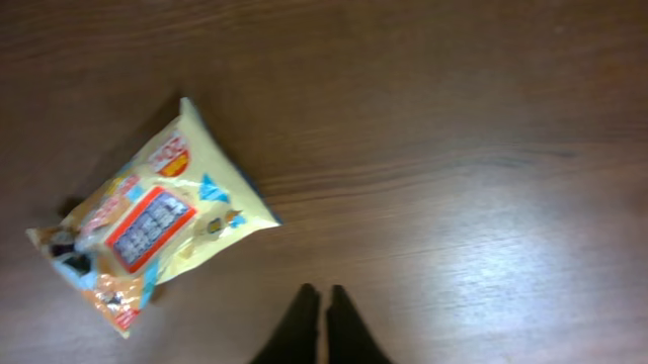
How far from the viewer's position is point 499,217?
0.325 m

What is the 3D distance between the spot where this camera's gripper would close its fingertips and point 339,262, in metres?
0.248

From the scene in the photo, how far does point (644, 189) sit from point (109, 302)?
0.520 metres

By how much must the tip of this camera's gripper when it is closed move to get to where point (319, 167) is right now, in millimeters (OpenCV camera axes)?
(-1, -48, 218)

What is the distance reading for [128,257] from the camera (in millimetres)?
297

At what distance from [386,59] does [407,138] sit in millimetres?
73

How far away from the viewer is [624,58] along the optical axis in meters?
0.287

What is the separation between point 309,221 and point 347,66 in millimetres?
151

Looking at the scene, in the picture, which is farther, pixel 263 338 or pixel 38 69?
pixel 263 338

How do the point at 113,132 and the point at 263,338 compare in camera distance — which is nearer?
the point at 113,132

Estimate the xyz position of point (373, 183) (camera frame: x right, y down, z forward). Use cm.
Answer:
(5.0, 0.3, 31.6)

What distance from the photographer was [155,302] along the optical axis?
1.148 ft

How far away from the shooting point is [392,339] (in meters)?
0.360

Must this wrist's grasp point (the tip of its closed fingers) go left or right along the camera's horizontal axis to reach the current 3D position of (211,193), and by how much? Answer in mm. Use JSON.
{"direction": "left", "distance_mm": 93}

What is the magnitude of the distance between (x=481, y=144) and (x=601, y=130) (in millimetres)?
112

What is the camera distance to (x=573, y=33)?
283 millimetres

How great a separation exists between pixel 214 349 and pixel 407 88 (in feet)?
1.125

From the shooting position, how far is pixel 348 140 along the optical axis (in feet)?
1.003

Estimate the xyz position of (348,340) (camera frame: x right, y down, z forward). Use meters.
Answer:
(0.005, 0.030, 0.062)

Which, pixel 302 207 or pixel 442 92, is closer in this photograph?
pixel 442 92

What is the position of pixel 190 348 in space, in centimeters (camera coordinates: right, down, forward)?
(-14.6, 18.8, 36.5)

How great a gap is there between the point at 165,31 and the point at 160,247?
0.191 meters

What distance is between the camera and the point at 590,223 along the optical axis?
1.069 feet

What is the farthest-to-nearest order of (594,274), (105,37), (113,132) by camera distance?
1. (594,274)
2. (113,132)
3. (105,37)

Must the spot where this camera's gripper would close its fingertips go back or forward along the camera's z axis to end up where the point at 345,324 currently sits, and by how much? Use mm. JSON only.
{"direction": "back", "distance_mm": 27}

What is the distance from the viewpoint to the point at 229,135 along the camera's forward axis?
305 mm

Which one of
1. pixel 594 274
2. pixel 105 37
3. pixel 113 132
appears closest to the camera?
pixel 105 37
